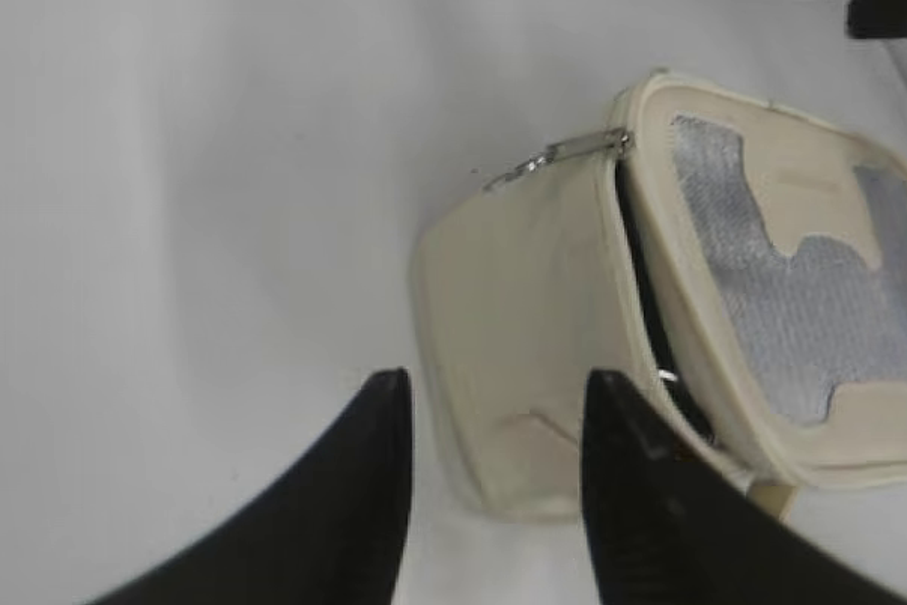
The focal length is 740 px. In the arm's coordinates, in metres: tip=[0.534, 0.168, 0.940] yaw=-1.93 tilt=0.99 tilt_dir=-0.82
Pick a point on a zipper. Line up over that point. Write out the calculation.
Zipper: at (624, 140)
Where the gripper would land: (190, 525)
Offset right in the picture: about 0.085 m
Offset up in the picture: about 0.115 m
Picture right, in the arm's axes = (cos(yaw), sin(yaw)) = (cos(-1.93), sin(-1.93)) = (-0.352, -0.936)
Picture up, in the arm's axes = (-sin(yaw), cos(yaw)) = (0.936, -0.352)
Move = offset right * picture right + offset up * picture up = 0.085 * (-0.352, -0.936) + 0.115 * (0.936, -0.352) = (0.078, -0.120) m
Target = tip + move = (0.534, 0.168) + (0.078, -0.120) = (0.612, 0.048) m
Length of the move = sqrt(0.078^2 + (-0.120)^2) = 0.143 m
Lined up already (within 0.02 m)? 0.143 >= 0.02, so no
